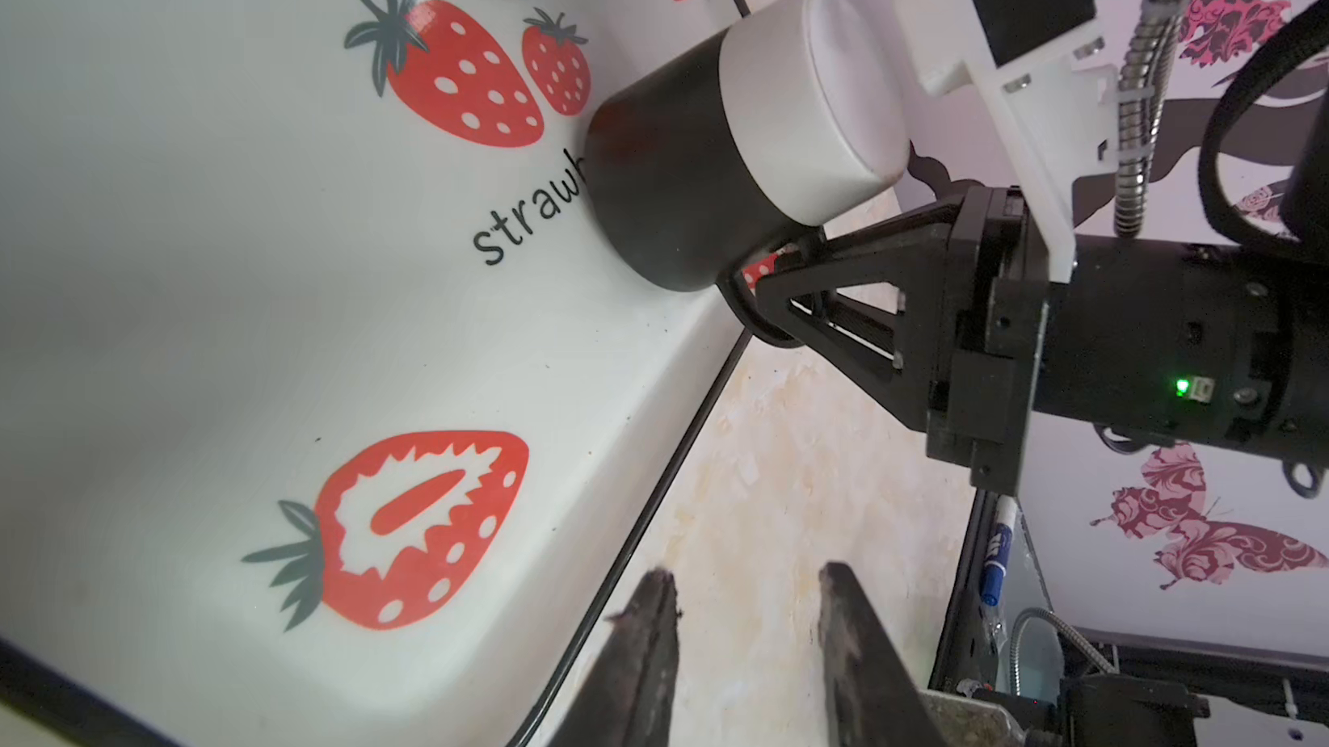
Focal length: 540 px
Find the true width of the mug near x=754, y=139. Approximately 7.3 centimeters.
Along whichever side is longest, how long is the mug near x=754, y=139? Approximately 12.2 centimeters.
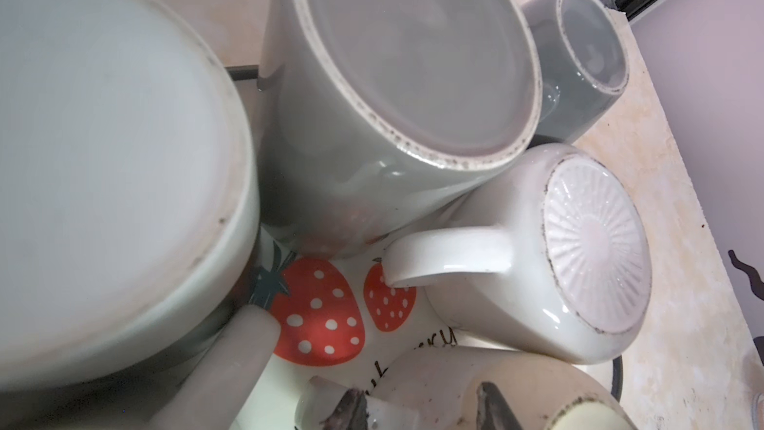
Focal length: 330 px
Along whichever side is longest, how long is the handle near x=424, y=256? Approximately 5.0 centimeters.
